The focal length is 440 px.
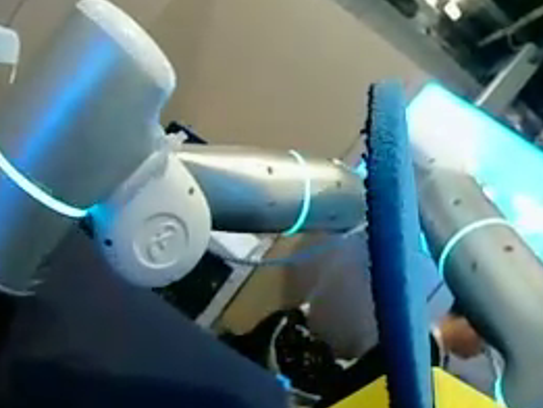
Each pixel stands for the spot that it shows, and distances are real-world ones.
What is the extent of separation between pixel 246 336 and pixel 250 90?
1.274 m

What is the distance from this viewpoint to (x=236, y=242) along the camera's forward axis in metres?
1.879

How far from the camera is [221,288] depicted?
5.997 feet

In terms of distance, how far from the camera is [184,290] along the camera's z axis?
1.876 metres

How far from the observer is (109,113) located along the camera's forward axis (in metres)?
0.251

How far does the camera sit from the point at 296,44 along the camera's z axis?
7.548 ft

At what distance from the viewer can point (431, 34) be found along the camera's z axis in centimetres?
834.2

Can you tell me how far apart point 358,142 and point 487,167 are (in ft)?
2.407

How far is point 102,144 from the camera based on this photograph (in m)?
0.261

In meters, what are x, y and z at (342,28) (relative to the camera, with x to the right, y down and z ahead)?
(0.338, -0.949, 2.237)

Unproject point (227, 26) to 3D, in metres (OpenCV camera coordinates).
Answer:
(-0.303, -0.994, 2.390)

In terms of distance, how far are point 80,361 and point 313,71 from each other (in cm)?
194.8

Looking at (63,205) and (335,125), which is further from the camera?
(335,125)

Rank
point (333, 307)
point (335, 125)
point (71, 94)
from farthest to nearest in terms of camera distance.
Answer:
point (335, 125) > point (333, 307) > point (71, 94)

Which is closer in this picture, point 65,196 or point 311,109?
point 65,196

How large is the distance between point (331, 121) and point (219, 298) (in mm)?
1070

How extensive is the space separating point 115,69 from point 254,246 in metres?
1.731

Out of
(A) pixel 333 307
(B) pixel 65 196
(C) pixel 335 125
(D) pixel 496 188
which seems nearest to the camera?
(B) pixel 65 196

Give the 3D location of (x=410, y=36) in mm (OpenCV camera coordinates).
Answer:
(2750, -3548, 8442)

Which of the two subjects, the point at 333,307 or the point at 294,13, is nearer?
the point at 333,307

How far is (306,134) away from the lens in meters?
2.300

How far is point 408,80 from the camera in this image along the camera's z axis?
2160mm

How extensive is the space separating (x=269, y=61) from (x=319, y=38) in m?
0.297
